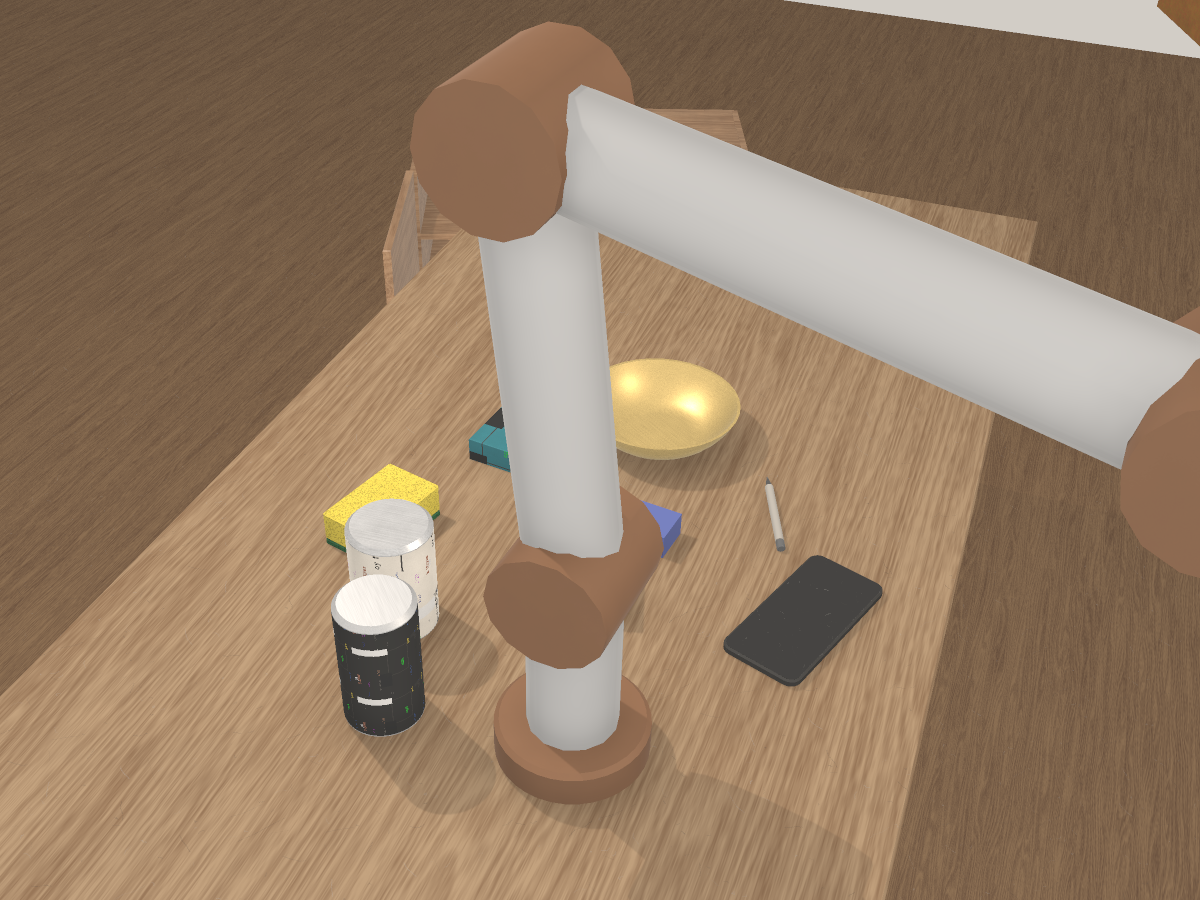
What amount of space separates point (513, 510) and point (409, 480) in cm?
10.6

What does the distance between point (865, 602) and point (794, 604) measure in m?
0.065

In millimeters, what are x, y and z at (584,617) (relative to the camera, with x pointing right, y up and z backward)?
(-11, -114, -912)

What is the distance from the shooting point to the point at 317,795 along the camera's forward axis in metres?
1.031

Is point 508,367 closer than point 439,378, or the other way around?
point 508,367

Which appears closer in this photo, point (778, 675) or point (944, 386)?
point (944, 386)

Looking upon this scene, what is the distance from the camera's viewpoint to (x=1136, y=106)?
15.101 feet

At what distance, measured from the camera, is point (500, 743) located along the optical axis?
1036mm

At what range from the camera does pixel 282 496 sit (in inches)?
52.06

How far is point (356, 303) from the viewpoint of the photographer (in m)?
3.417

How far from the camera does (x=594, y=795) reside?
40.27 inches

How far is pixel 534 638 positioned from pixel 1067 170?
3693 millimetres

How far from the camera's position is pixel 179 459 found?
2.876m

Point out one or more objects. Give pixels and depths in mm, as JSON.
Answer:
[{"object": "pen", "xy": [774, 516], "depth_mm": 1303}, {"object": "bowl", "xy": [670, 408], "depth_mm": 1452}]

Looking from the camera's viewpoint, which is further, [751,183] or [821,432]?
[821,432]

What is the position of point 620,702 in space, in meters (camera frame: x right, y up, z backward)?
(0.016, -0.201, -1.069)

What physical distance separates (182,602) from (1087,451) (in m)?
0.833

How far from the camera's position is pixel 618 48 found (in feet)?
16.162
